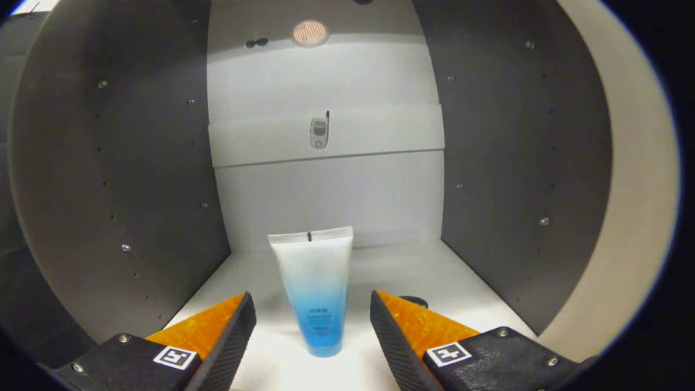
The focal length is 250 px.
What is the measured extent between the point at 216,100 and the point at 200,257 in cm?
25.5

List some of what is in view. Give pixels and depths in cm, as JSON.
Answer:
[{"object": "tube", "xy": [316, 287], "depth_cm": 14.8}, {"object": "open cabinet", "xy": [125, 157], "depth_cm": 15.4}, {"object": "cabinet floor", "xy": [432, 280], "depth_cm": 27.4}, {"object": "shelf", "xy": [325, 137], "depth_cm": 32.4}]

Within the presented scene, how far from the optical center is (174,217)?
22.9cm

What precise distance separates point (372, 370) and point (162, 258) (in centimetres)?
22.9

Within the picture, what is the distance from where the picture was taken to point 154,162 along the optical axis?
19.8 centimetres

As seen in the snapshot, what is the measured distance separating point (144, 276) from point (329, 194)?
25.5cm

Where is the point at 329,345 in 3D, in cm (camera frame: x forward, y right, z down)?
(16.4, -1.0, 13.4)

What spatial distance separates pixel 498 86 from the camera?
0.614 feet

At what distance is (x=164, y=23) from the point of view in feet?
0.541

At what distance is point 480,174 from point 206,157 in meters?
0.352

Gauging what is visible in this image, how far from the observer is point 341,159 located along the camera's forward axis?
0.331 metres

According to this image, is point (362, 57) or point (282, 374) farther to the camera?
point (362, 57)

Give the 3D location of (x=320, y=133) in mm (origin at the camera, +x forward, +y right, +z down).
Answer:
(323, -34, -94)

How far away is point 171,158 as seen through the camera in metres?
0.228

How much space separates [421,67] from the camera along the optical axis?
0.315 metres

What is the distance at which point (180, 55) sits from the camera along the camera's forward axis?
8.60 inches

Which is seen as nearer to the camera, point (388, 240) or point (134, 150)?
point (134, 150)

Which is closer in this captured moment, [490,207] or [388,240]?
[490,207]
